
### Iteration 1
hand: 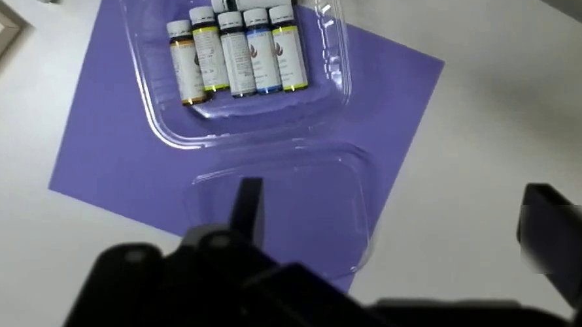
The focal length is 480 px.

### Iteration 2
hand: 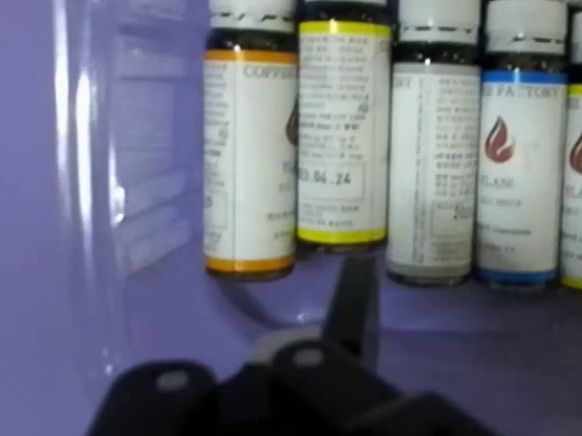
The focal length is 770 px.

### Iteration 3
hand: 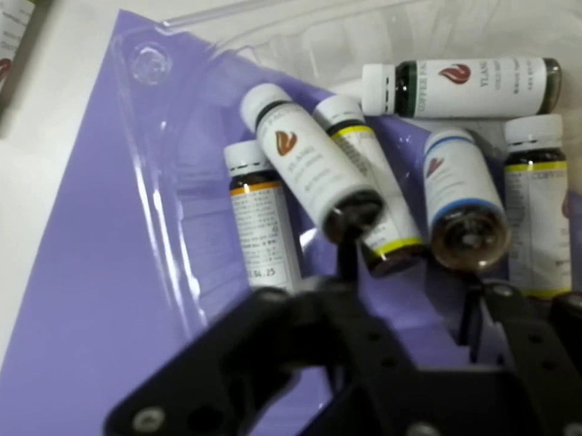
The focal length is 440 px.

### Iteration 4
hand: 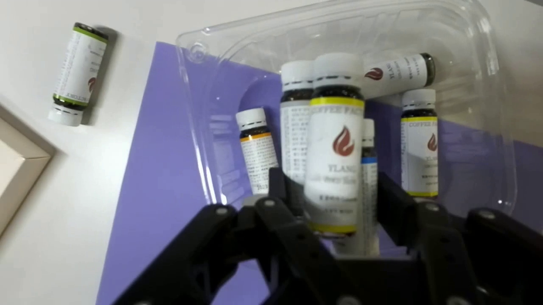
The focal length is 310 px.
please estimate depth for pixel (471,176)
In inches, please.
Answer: 9.5
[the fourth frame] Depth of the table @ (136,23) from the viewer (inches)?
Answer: 10.0
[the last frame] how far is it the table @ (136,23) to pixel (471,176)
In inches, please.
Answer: 11.5
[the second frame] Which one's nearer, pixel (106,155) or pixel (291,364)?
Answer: pixel (291,364)
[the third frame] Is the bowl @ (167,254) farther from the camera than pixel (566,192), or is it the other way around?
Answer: bowl @ (167,254)
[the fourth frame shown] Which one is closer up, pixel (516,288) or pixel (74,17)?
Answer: pixel (516,288)
